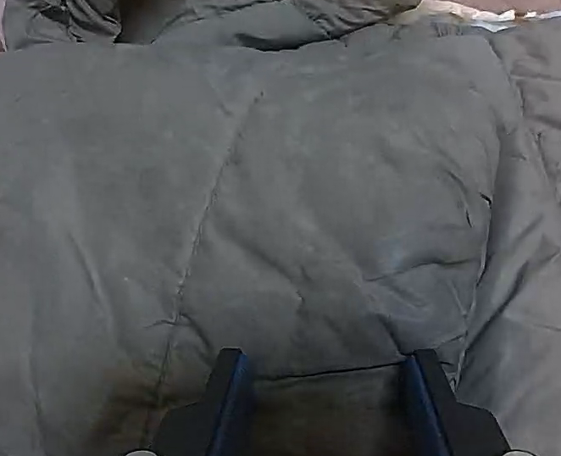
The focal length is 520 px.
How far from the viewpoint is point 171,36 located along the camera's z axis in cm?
28.0

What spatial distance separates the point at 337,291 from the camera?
0.395 feet

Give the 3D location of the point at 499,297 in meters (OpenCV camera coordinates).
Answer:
(0.051, 0.017, 0.114)

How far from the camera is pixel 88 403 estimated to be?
117 millimetres

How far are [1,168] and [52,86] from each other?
0.038m

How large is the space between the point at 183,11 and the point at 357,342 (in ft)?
0.797

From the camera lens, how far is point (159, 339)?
0.122m

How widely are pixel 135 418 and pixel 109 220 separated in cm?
5.4

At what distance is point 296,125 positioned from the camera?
0.145 m

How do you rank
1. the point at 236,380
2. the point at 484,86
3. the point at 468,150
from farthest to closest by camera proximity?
1. the point at 484,86
2. the point at 468,150
3. the point at 236,380

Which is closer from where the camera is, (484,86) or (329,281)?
(329,281)

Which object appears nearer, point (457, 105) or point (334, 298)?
point (334, 298)

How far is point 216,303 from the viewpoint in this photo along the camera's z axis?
12.4cm

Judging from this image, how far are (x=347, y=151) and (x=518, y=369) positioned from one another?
70 mm

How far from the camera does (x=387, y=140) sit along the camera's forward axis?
13.7 centimetres

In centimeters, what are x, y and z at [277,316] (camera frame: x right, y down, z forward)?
(-0.1, 2.1, 12.1)

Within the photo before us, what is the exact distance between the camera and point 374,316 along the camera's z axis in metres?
0.117

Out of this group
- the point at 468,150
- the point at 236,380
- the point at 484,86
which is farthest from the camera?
the point at 484,86

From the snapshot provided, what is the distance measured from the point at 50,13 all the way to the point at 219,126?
22.2 cm

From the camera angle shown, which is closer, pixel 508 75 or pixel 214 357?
pixel 214 357

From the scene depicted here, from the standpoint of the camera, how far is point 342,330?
11.8cm

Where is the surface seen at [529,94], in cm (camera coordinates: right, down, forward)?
(8.4, -4.6, 15.9)

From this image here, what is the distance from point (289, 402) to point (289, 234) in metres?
0.040
